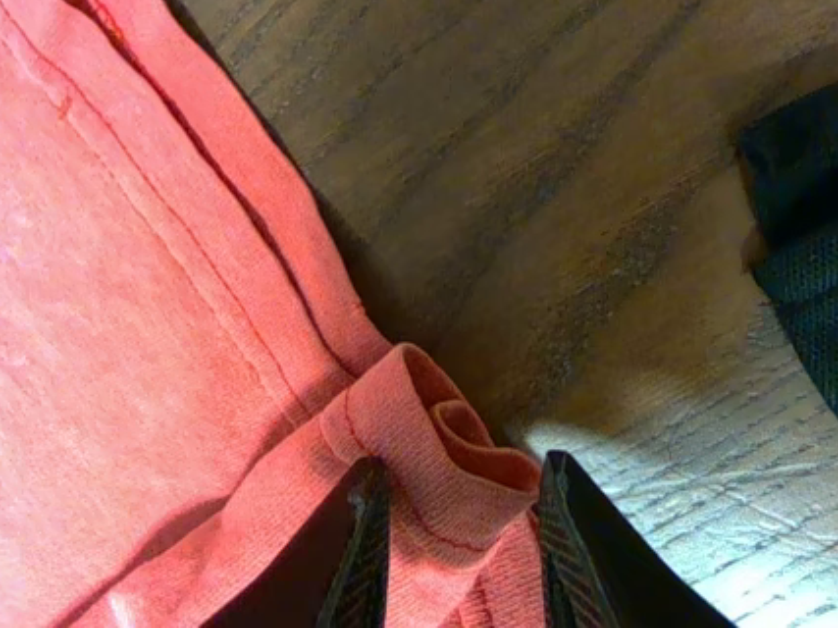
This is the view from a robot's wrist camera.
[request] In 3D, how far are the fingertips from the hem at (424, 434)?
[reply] 1.2 centimeters.
